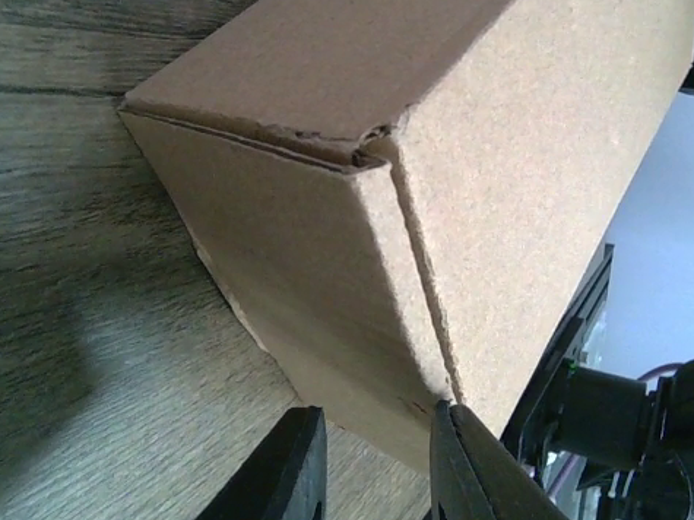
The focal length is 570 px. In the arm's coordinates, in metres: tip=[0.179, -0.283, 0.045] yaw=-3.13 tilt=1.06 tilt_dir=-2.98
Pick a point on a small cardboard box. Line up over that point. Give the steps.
Small cardboard box: pixel (395, 157)
Spot straight below the gripper: (199, 376)
Gap right in the picture: about -0.011 m (measured in the arm's xy plane; from this camera angle, the point appears right of the landing spot)
Gap up in the picture: about 0.050 m
Picture right, in the arm's axes = (cos(yaw), sin(yaw)) = (cos(-3.13), sin(-3.13)) = (-1.000, -0.012)
Picture up, in the arm's axes = (-sin(yaw), cos(yaw)) = (0.012, -1.000)
Move = gap right * picture right + gap up * picture up = -0.011 * (-1.000, -0.012) + 0.050 * (0.012, -1.000) = (0.012, -0.050) m
Target = tip + move = (0.179, -0.283) + (0.012, -0.050) = (0.191, -0.333) m
Length of the move = sqrt(0.012^2 + (-0.050)^2) = 0.051 m
Already lined up (within 0.02 m)? 0.051 >= 0.02, so no
